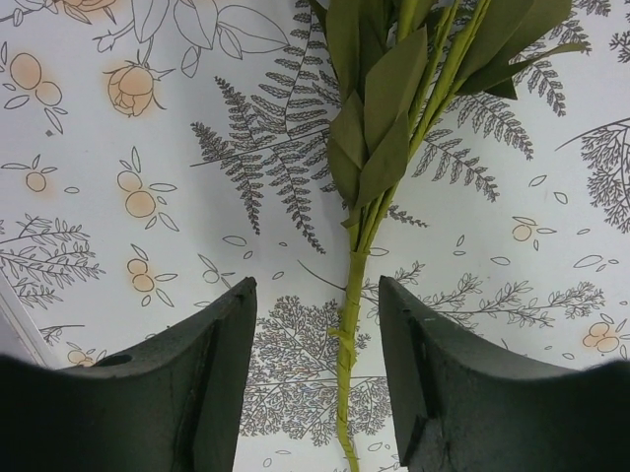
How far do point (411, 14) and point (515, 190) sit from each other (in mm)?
78

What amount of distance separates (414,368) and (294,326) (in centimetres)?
9.5

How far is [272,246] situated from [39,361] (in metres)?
0.134

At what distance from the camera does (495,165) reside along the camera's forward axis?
144 mm

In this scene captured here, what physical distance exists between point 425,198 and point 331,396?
4.24 inches

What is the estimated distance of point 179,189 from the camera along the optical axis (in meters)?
0.154

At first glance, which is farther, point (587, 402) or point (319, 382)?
point (319, 382)

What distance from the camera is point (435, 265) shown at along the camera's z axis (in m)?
0.161

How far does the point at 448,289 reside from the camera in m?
0.165

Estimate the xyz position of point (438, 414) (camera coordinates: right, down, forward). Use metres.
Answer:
(0.023, 0.033, 0.071)

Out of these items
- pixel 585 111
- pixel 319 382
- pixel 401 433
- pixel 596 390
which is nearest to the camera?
pixel 596 390

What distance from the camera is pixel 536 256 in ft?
0.515

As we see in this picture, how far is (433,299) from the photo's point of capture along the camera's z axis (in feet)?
0.547

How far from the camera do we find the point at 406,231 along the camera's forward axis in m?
0.156

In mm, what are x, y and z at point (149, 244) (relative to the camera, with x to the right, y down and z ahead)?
(-70, 4, 164)

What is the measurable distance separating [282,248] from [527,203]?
99mm

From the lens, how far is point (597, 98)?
134mm

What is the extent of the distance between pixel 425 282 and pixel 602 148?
8.3 cm

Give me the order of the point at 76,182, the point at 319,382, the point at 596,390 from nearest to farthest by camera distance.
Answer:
the point at 596,390, the point at 76,182, the point at 319,382

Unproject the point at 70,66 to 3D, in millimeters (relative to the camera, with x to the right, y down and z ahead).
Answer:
(-88, -61, 139)

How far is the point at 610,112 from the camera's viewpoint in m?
0.135

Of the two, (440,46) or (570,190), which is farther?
(570,190)

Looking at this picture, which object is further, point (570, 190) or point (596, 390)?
point (570, 190)
